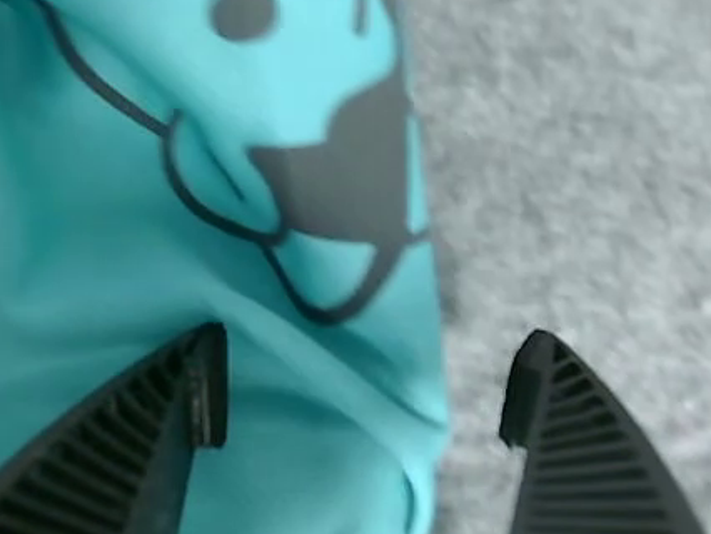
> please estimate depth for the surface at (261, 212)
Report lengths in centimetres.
The depth is 13.4cm.
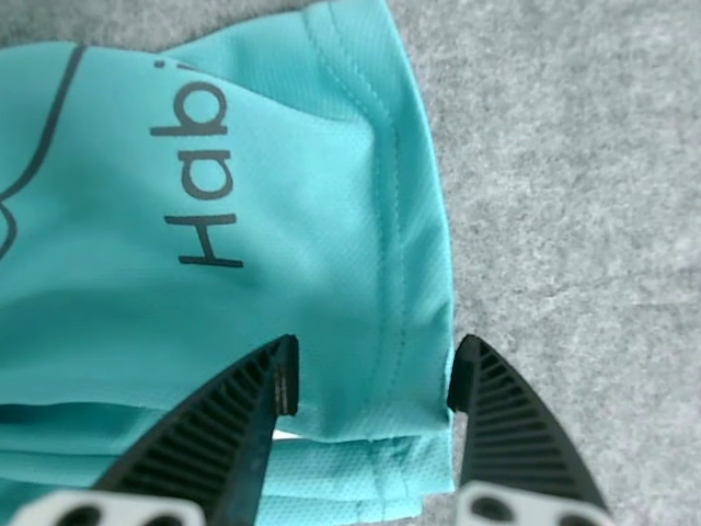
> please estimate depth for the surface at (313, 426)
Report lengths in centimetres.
The depth is 13.3cm.
